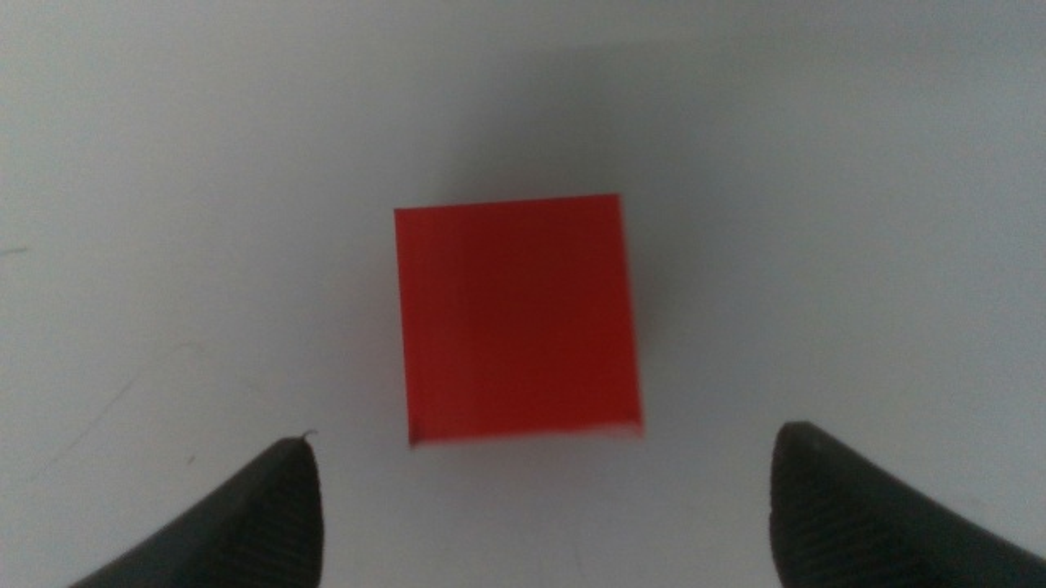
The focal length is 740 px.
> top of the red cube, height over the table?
Its top is 4.4 cm up.
